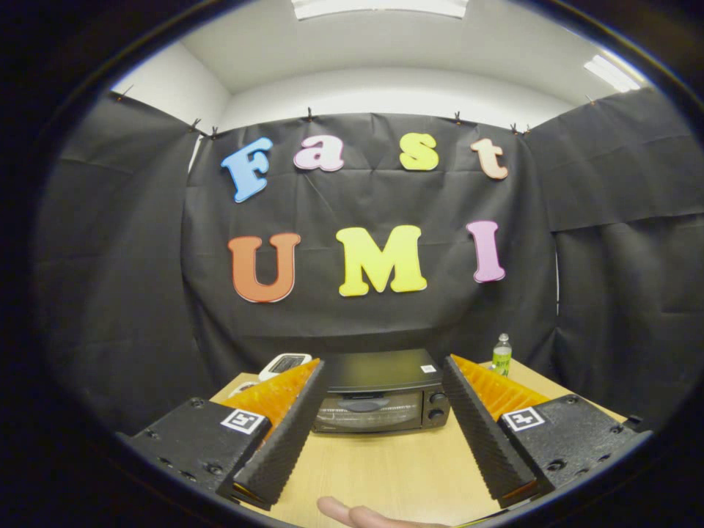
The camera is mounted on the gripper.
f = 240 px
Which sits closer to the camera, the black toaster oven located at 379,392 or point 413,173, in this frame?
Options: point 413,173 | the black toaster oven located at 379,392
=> the black toaster oven located at 379,392
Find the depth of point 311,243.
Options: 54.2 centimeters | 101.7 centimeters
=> 101.7 centimeters
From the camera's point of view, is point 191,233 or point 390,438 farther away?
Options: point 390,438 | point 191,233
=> point 191,233
